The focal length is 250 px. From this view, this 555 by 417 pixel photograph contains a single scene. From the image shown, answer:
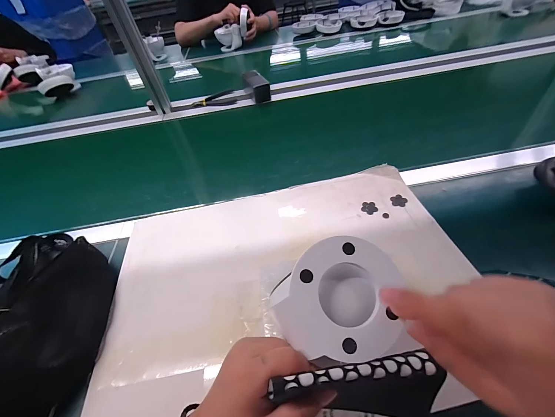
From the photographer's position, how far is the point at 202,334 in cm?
30.9

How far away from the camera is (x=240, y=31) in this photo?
1.111 m

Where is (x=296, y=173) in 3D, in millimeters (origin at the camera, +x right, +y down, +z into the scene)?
(38, -72, 504)

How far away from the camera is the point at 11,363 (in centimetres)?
25.7

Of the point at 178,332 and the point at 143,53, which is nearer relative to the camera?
the point at 178,332

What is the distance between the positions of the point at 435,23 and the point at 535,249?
49.89 inches

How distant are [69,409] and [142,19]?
4.583 feet

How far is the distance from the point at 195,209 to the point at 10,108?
1.256 metres

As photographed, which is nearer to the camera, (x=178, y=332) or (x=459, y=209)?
(x=178, y=332)

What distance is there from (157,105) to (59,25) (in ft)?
6.959

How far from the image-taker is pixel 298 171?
50.4 centimetres

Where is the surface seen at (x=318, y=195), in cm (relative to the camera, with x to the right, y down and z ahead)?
(7.3, -2.4, 44.8)

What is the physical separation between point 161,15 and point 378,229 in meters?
1.403

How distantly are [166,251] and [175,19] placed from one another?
1.328m

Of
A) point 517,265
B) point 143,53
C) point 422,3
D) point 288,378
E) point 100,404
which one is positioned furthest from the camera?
point 422,3

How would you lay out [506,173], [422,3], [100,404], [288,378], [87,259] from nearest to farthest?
[288,378]
[100,404]
[87,259]
[506,173]
[422,3]

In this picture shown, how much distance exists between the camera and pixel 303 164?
1.719ft

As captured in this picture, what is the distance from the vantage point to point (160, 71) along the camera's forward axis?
1235 mm

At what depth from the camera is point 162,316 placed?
0.328 m

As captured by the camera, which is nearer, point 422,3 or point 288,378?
point 288,378

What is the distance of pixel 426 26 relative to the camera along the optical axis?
1200 mm

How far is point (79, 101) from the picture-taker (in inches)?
39.41

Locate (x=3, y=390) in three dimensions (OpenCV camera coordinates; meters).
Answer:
(-0.272, 0.181, 0.247)
